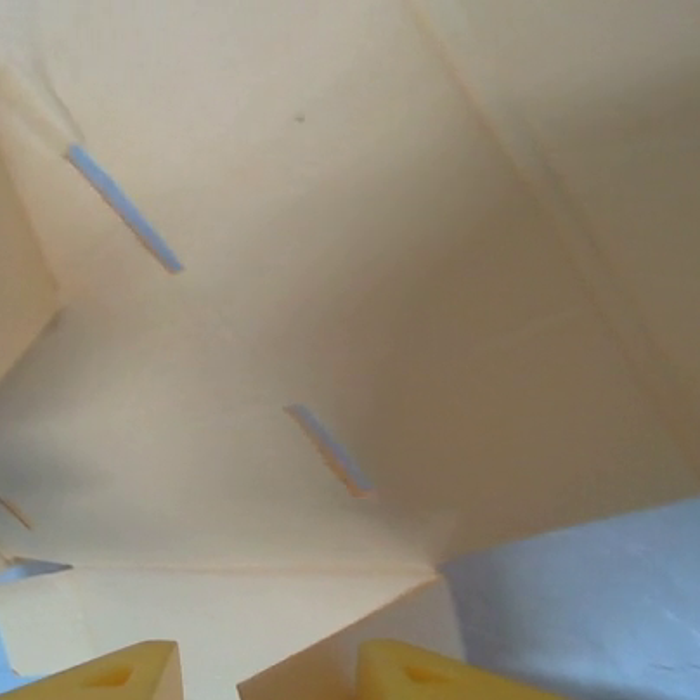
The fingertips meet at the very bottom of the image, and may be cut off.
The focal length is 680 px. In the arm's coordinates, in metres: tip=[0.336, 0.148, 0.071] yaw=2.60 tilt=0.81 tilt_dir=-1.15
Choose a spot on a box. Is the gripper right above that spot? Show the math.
Box: at (402, 226)
Spot straight below the gripper: (269, 673)
Offset right in the picture ≈ -0.005 m (as if seen from straight overhead; perspective puts the point's pixel right of the landing spot)
Offset up in the picture ≈ 0.070 m
Picture right, in the arm's axes = (cos(yaw), sin(yaw)) = (cos(2.60), sin(2.60)) = (-0.857, 0.516)
Picture up, in the arm's axes = (-sin(yaw), cos(yaw)) = (-0.516, -0.857)
Move = offset right · picture right + offset up · picture up = -0.005 · (-0.857, 0.516) + 0.070 · (-0.516, -0.857) = (-0.032, -0.063) m
Target = tip + move = (0.336, 0.148) + (-0.032, -0.063) = (0.304, 0.085) m
Length of the move = √((-0.032)² + (-0.063)²) = 0.071 m
Lined up (within 0.02 m)? 0.071 ≥ 0.02, so no
